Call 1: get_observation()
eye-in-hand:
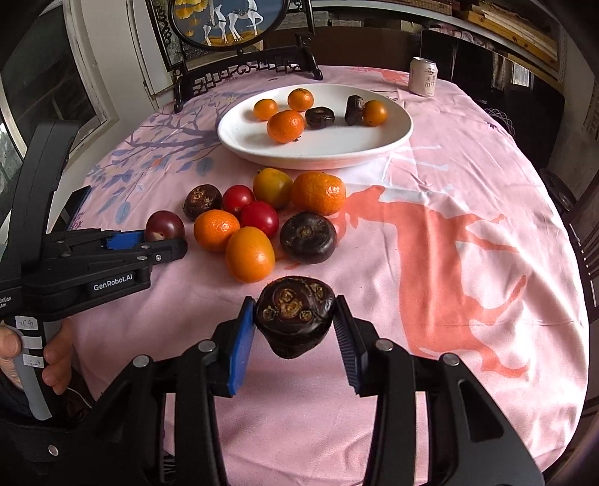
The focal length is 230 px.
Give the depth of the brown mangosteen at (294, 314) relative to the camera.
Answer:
About 0.105 m
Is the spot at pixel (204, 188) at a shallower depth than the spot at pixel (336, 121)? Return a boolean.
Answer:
True
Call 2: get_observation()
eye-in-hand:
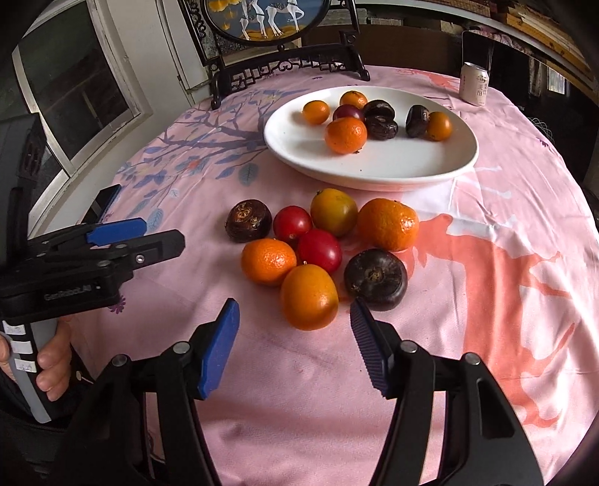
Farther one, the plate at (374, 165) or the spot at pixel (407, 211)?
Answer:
The plate at (374, 165)
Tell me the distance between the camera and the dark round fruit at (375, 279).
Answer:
About 0.133 m
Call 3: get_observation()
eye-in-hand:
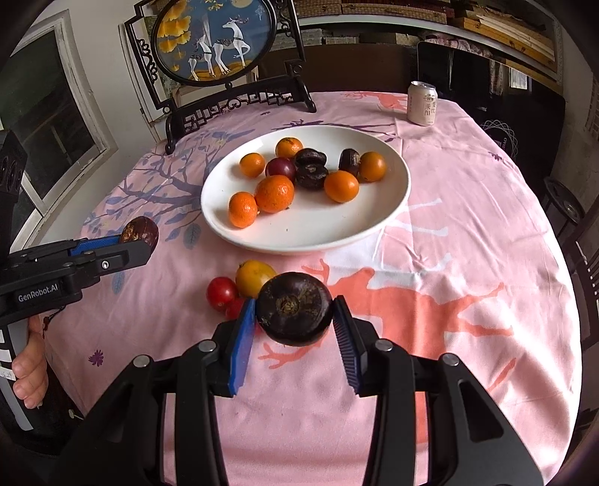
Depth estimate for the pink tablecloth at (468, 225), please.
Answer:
About 0.209 m
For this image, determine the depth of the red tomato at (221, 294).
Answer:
About 0.186 m
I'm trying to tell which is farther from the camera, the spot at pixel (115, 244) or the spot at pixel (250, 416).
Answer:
The spot at pixel (250, 416)
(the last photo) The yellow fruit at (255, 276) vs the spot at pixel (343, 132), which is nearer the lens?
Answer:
The yellow fruit at (255, 276)
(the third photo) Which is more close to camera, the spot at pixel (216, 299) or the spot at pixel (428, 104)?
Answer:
The spot at pixel (216, 299)
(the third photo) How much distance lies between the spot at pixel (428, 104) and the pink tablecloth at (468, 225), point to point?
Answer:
About 0.296 m
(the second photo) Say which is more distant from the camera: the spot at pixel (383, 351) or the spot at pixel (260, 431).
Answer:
The spot at pixel (260, 431)
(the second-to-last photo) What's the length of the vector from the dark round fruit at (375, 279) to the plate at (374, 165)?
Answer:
About 0.135 m
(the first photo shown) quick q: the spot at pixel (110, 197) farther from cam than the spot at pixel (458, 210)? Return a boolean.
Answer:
True
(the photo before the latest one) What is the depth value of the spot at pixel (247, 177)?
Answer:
About 0.252 m
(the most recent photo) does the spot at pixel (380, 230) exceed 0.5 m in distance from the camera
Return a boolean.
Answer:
False
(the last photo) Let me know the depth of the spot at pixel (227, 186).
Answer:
About 0.305 m
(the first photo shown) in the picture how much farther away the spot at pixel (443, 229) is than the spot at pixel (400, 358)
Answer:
About 0.105 m
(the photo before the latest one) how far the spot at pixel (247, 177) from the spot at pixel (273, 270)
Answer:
About 0.149 m
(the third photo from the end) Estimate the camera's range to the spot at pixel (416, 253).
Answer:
About 0.164 m
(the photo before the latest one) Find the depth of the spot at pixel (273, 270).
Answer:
About 0.143 m
